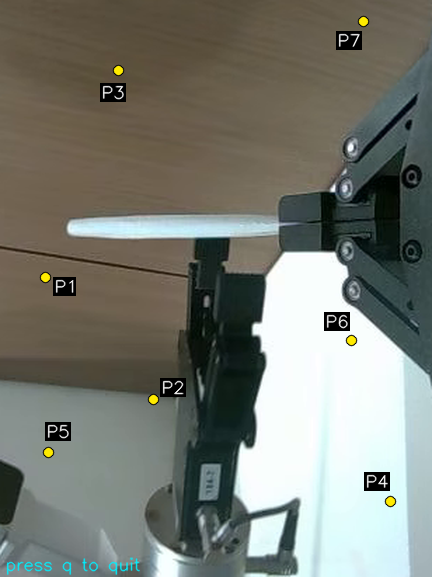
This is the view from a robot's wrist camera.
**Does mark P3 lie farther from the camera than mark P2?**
Nope

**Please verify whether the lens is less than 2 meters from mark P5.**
Yep

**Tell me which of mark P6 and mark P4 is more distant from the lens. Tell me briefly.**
Farther: mark P6

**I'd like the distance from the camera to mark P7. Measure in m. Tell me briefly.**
Looks like 0.467 meters.

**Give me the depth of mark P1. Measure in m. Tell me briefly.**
The camera is 0.697 meters from mark P1.

